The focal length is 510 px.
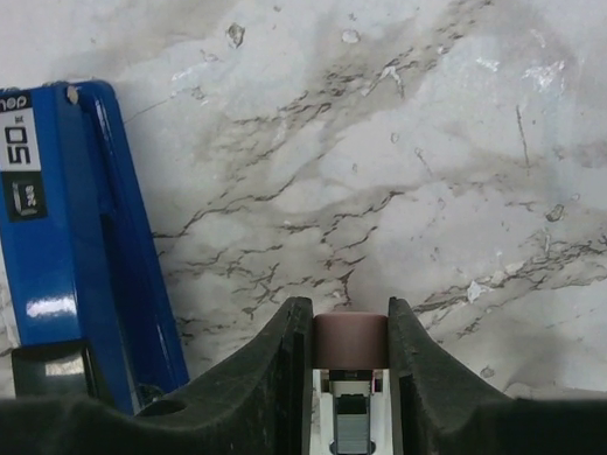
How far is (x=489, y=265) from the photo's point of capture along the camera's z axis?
0.195 m

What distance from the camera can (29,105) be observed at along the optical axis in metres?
0.169

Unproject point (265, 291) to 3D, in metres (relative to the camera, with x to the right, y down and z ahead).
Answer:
(-0.015, 0.026, 0.209)

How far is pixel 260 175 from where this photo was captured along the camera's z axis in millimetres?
199

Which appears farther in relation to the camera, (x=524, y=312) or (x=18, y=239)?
(x=524, y=312)

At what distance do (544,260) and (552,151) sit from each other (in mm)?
43

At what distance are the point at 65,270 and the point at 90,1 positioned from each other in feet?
0.320

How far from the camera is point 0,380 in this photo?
234 mm

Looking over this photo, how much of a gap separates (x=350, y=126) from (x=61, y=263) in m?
0.108

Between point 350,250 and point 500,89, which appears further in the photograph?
point 350,250

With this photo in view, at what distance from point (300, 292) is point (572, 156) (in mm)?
119

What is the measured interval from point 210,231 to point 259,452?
0.140m

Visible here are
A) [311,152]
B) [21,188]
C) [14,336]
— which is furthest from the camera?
[14,336]

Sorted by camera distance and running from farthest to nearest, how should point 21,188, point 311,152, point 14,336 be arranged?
point 14,336, point 311,152, point 21,188

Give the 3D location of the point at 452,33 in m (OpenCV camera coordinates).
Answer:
(0.054, -0.070, 0.179)

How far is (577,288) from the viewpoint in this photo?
0.192m

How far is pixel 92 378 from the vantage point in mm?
167

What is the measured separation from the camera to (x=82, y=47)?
0.198m

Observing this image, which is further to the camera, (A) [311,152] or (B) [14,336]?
(B) [14,336]

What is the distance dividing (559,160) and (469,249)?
48 mm

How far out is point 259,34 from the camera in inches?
7.40

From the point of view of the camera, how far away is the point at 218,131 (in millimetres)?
198

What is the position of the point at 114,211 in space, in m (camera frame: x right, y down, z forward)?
(-0.068, -0.006, 0.195)
